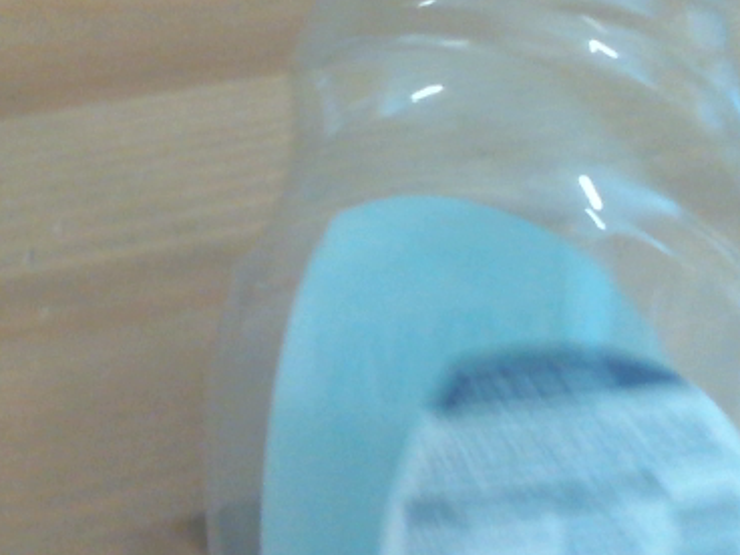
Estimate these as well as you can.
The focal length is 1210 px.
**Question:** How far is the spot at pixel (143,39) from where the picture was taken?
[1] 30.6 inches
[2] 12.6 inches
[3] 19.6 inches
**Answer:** [2] 12.6 inches

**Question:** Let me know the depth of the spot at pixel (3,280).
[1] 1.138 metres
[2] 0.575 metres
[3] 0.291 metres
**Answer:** [3] 0.291 metres

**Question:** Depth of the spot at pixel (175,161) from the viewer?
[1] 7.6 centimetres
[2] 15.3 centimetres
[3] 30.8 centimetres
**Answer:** [3] 30.8 centimetres

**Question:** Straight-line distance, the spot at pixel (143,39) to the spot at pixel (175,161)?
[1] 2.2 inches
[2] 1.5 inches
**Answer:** [2] 1.5 inches

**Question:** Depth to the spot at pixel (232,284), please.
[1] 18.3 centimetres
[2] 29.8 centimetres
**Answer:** [2] 29.8 centimetres

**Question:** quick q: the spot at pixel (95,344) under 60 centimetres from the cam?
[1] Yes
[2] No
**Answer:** [1] Yes

